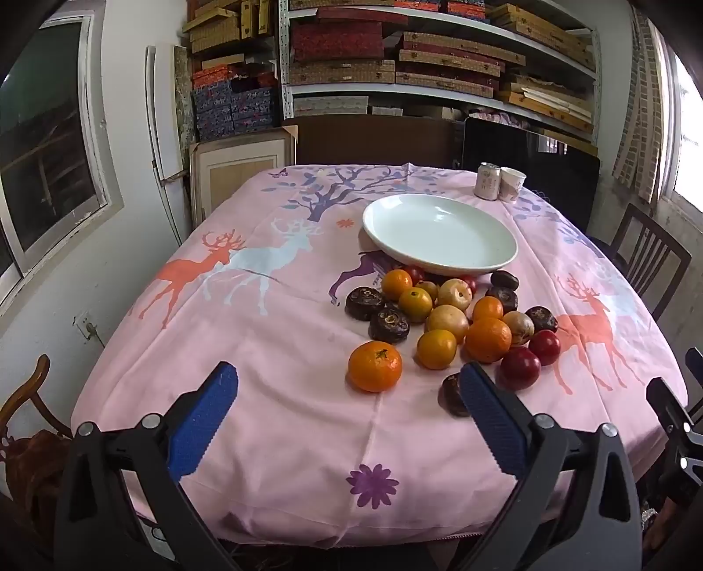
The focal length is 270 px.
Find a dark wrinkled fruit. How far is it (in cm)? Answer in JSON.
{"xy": [364, 302], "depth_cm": 28.7}
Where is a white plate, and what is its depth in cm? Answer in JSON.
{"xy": [440, 234], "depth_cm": 43.5}
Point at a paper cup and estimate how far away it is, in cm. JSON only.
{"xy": [511, 179], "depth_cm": 55.3}
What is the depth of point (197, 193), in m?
1.325
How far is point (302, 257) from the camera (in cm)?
38.8
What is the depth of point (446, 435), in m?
0.180
